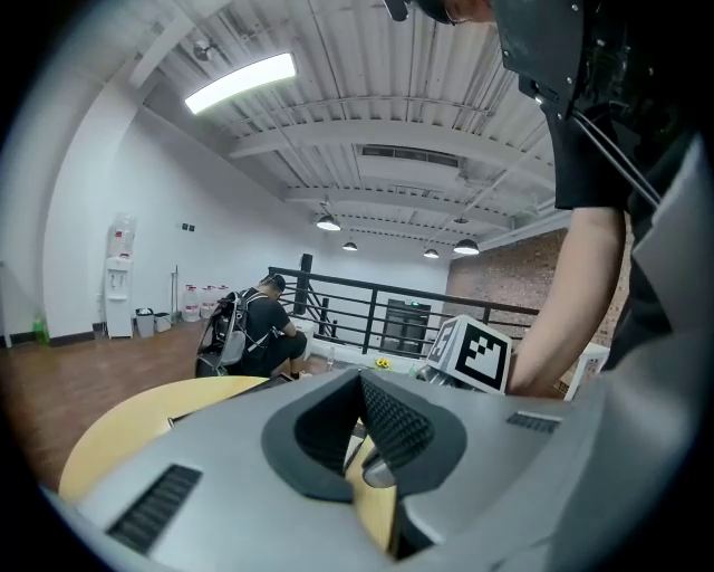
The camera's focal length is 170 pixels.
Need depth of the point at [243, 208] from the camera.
4.028 m from the camera.

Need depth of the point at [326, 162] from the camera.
3.945 m from the camera.

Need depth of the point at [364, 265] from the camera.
6.767 m from the camera.

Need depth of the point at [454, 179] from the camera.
3.414 m from the camera.

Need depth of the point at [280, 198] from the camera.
5.151 m from the camera.

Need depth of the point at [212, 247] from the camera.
3.418 m from the camera.

